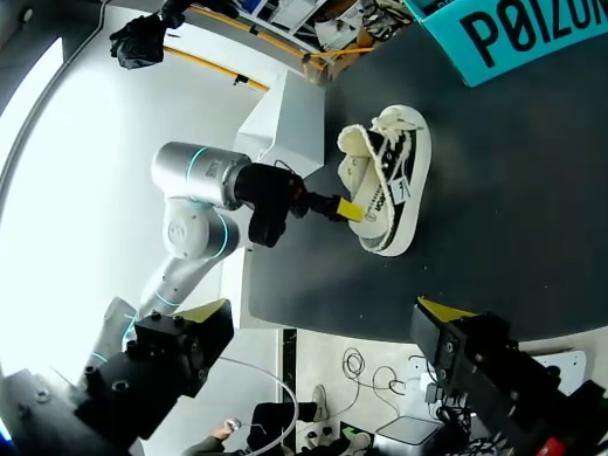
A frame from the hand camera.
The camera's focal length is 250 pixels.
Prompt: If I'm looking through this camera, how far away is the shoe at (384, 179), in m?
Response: 0.305

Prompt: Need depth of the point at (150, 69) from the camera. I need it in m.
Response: 1.414

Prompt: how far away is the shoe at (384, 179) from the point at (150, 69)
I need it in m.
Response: 2.155

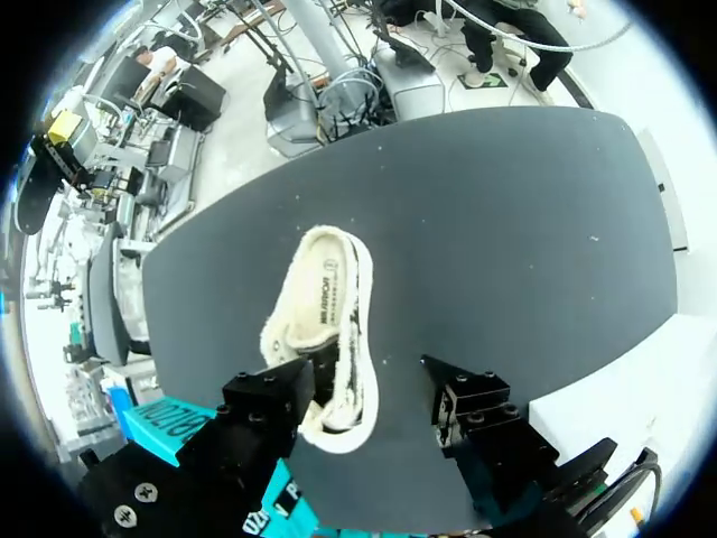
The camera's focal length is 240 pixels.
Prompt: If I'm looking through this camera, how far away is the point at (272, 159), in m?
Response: 1.186

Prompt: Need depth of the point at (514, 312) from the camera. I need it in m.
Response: 0.223

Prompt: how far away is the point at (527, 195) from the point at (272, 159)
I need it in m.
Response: 1.341

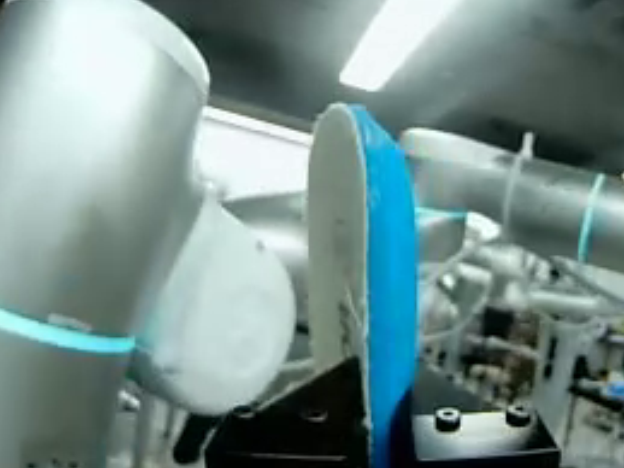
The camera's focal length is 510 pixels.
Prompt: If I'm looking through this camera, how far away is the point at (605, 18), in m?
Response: 2.185

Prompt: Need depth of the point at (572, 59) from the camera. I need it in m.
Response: 2.912

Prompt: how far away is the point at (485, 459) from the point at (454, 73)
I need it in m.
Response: 3.921

